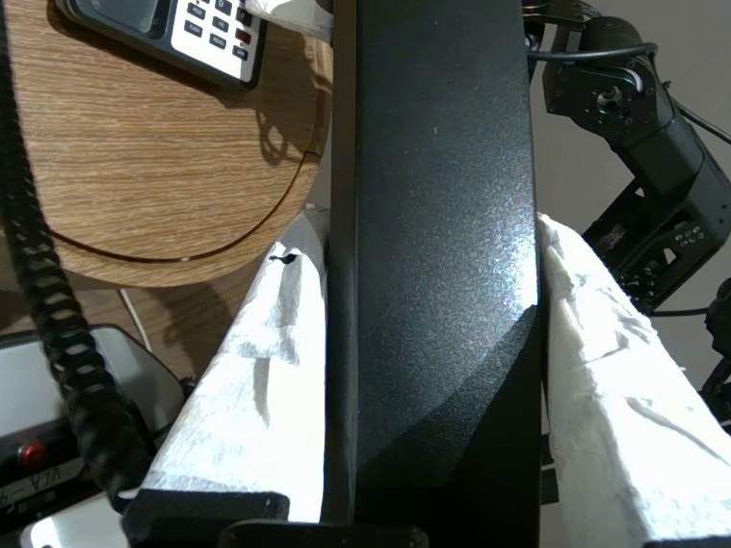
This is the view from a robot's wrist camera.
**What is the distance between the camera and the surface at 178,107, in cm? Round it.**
Maybe 47 cm.

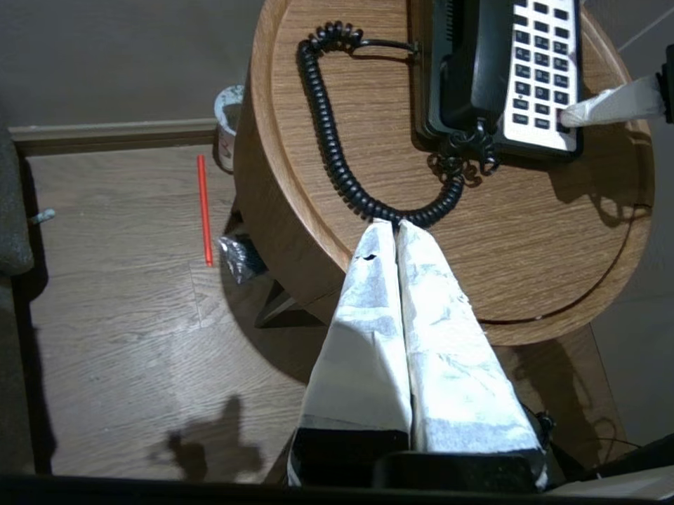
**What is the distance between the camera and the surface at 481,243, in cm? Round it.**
Maybe 38 cm.

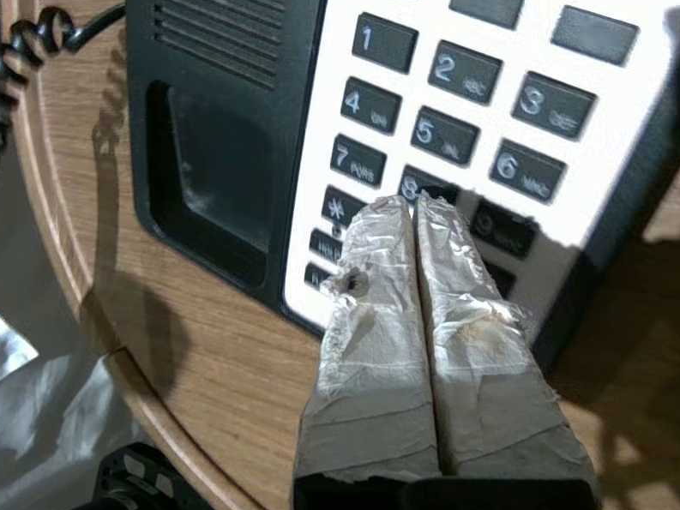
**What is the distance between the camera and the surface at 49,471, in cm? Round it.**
Maybe 63 cm.

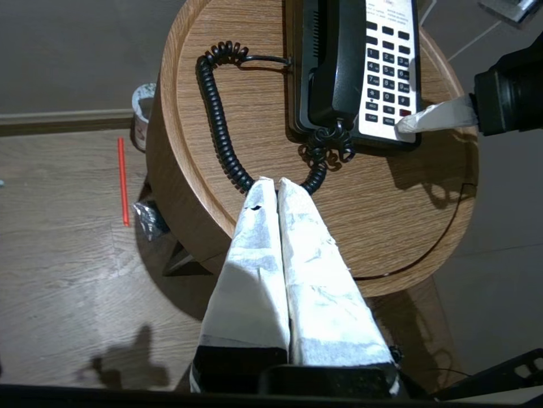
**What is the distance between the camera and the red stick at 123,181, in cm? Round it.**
Maybe 89 cm.

